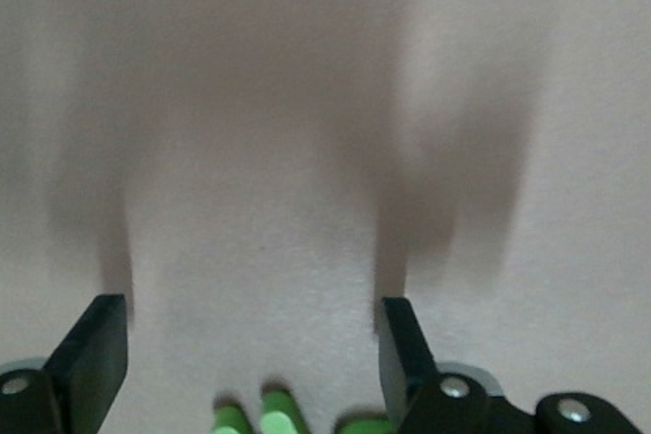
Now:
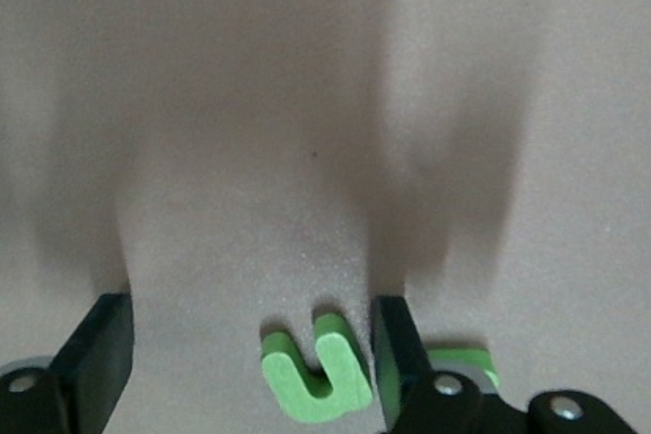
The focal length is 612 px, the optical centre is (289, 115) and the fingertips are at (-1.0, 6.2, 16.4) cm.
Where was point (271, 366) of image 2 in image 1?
out of view
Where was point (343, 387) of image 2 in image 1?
out of view
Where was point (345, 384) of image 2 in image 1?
out of view
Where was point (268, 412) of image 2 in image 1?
out of view
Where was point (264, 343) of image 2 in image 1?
[216, 416]
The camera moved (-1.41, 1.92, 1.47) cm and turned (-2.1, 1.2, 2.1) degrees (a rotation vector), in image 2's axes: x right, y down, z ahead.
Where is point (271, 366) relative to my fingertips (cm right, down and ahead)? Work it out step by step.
In image 1: out of view, so can't triangulate
Estimated depth ≈ 14.6 cm
Right of the camera = (x − centre x) × depth / focal length = (271 − 289) × 14.6 / 612 = -0.4 cm
Down from the camera = (y − centre y) × depth / focal length = (366 − 115) × 14.6 / 612 = 6.0 cm
From the fingertips = (right, down, depth) − fingertips = (-0.4, 6.0, 14.6) − (-1.0, 6.2, 16.4) = (0.6, -0.2, -1.8) cm
Between the fingers? yes
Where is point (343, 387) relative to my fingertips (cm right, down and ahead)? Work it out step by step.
In image 1: out of view, so can't triangulate
Estimated depth ≈ 14.7 cm
Right of the camera = (x − centre x) × depth / focal length = (343 − 289) × 14.7 / 612 = 1.3 cm
Down from the camera = (y − centre y) × depth / focal length = (387 − 115) × 14.7 / 612 = 6.5 cm
From the fingertips = (right, down, depth) − fingertips = (1.3, 6.5, 14.7) − (-1.0, 6.2, 16.4) = (2.3, 0.3, -1.7) cm
Between the fingers? maybe
